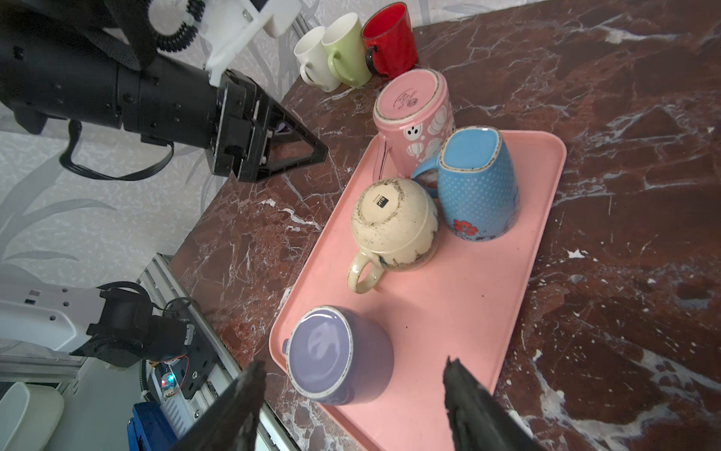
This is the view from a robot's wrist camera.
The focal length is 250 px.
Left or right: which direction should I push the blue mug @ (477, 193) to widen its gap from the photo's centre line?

right

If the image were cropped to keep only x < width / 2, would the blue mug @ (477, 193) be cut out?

yes

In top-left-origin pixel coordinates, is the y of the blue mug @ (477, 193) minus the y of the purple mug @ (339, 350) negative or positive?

negative

